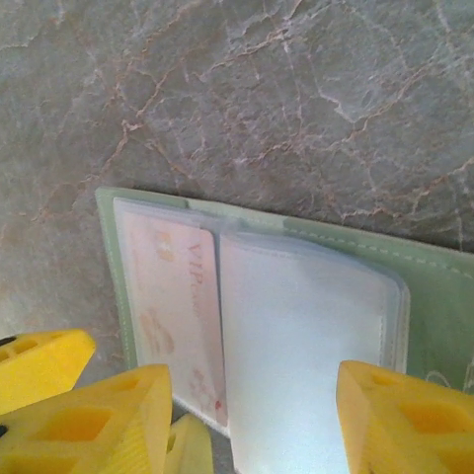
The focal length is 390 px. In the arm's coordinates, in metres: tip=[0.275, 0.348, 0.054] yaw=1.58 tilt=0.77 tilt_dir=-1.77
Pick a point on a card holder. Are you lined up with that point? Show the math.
Card holder: at (444, 296)
Spot straight below the gripper: (292, 351)
Gap right in the picture ≈ 0.030 m
Gap up in the picture ≈ 0.021 m
Picture right, in the arm's axes = (cos(yaw), sin(yaw)) = (cos(1.58), sin(1.58)) = (-0.009, 1.000)
Picture up, in the arm's axes = (-sin(yaw), cos(yaw)) = (-1.000, -0.009)
Move = gap right × picture right + gap up × picture up = 0.030 × (-0.009, 1.000) + 0.021 × (-1.000, -0.009) = (-0.021, 0.030) m
Goal = tip + move = (0.275, 0.348) + (-0.021, 0.030) = (0.254, 0.378) m
Distance to move = √((-0.021)² + 0.030²) = 0.037 m
Lined up (within 0.02 m)? 0.037 ≥ 0.02, so no
